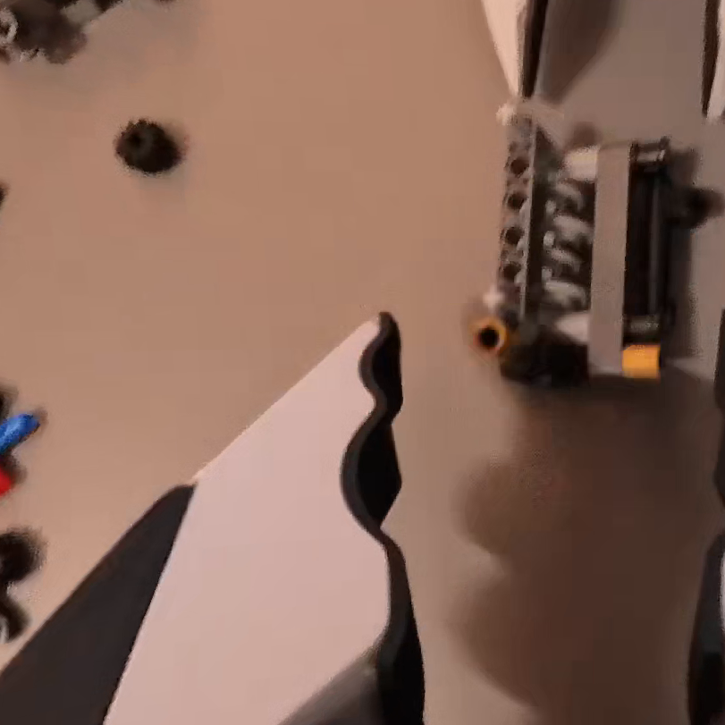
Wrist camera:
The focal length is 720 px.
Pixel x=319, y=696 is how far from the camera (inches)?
~2.7 in
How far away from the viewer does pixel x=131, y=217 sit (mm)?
~207 mm
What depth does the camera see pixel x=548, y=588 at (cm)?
~16.3 cm
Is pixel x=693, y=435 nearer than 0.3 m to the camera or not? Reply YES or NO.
YES
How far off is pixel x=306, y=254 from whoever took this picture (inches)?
~7.6 in
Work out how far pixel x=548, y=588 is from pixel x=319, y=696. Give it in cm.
~10.9 cm
